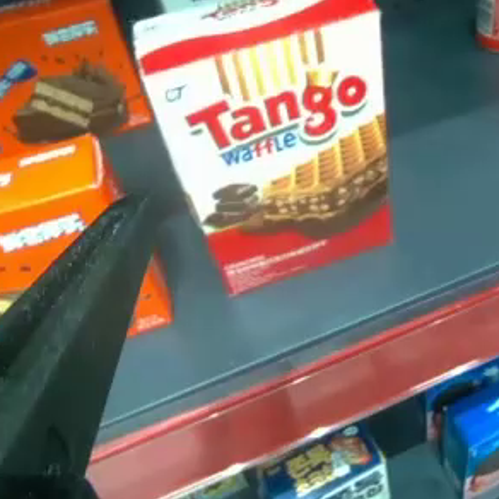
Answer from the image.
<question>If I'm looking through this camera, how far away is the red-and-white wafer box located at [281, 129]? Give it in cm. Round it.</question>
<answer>25 cm.</answer>
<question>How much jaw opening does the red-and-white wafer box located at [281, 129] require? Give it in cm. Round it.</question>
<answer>That'd be about 10 cm.</answer>
